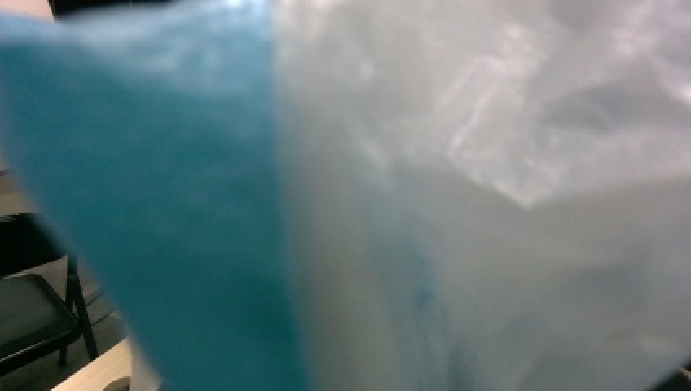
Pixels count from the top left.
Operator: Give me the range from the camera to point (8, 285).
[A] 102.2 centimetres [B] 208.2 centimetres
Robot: A
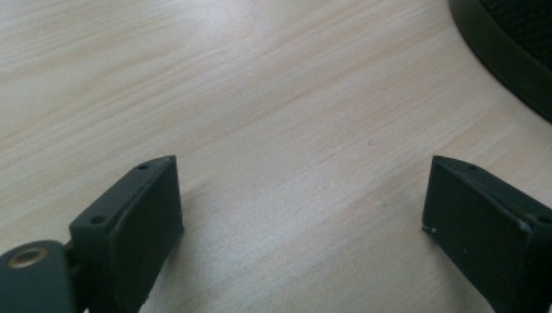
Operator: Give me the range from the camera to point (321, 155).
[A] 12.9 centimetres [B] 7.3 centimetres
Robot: A
